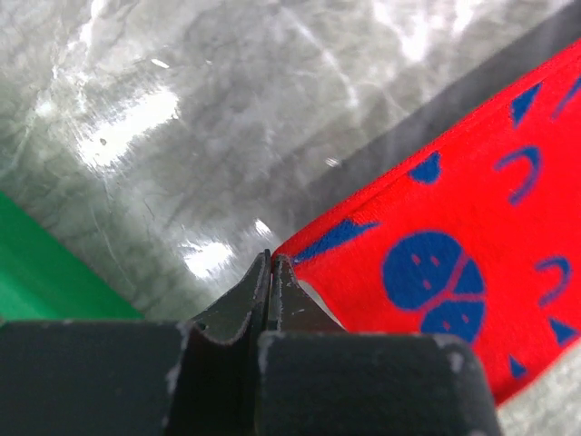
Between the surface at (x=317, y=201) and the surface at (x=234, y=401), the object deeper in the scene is the surface at (x=317, y=201).
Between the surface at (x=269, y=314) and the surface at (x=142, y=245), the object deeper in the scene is the surface at (x=142, y=245).
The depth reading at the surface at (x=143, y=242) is 177mm.
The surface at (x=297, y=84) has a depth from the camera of 168mm.
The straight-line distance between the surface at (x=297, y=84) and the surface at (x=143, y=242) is 108mm.
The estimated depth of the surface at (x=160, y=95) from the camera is 157mm.
